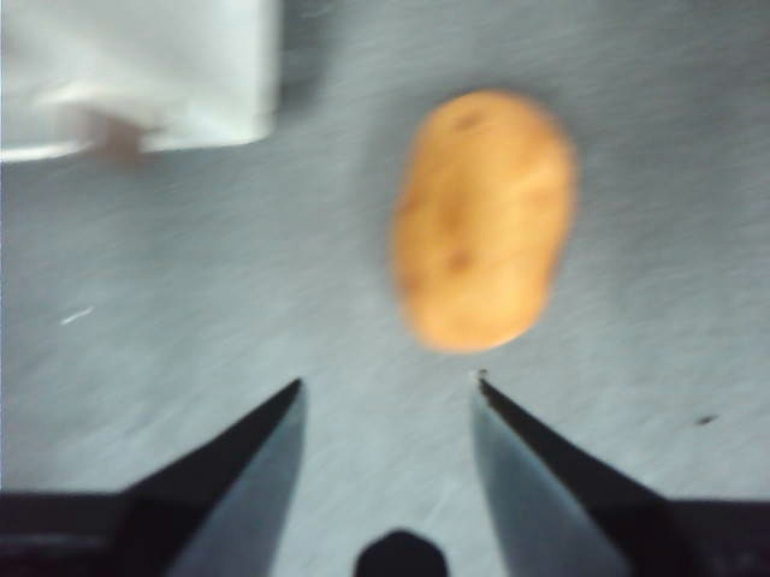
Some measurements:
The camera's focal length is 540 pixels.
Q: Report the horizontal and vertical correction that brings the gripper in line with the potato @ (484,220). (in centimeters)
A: 3.1 centimetres to the right and 2.6 centimetres up
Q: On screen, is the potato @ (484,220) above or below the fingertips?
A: above
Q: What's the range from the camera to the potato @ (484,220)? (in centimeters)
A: 18.7 centimetres
